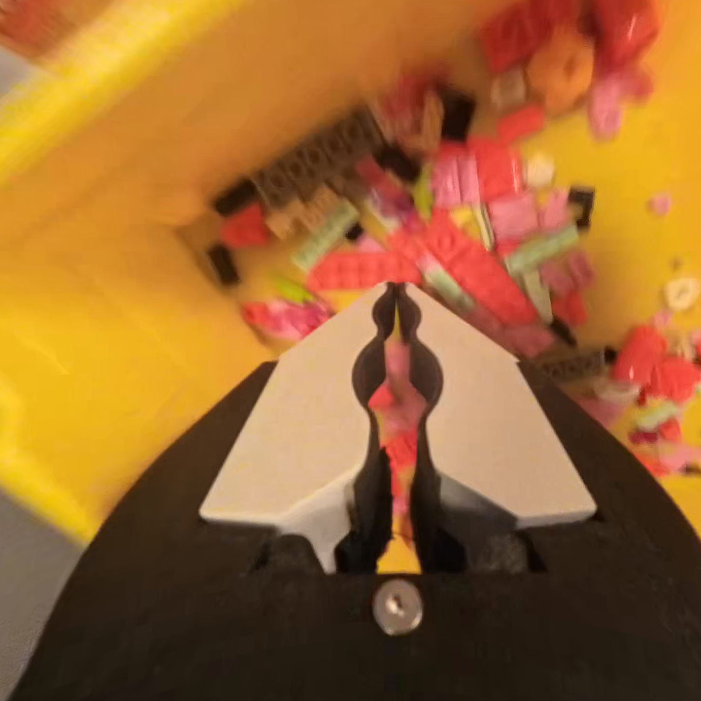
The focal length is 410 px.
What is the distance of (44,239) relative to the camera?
0.322 feet

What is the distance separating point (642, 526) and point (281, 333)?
14.6 centimetres

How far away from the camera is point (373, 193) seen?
15.3cm

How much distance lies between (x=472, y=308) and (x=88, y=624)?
15.1cm

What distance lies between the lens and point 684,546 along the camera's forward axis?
0.056 m

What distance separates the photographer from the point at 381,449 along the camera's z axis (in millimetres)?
204

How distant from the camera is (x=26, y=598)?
25.9cm

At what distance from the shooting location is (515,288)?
0.164 metres

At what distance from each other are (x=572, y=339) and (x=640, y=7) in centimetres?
12.3

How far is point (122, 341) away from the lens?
11.9cm

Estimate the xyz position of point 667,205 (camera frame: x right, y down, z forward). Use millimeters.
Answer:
(135, -62, 153)

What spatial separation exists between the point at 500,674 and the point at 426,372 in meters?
0.066

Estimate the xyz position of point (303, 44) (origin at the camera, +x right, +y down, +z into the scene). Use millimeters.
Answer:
(-8, -58, 75)

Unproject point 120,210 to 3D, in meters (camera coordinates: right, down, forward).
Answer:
(-0.056, -0.036, 0.109)

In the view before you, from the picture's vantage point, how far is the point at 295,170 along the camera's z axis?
0.151 m

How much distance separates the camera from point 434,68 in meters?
0.135

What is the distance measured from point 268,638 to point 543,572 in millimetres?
37
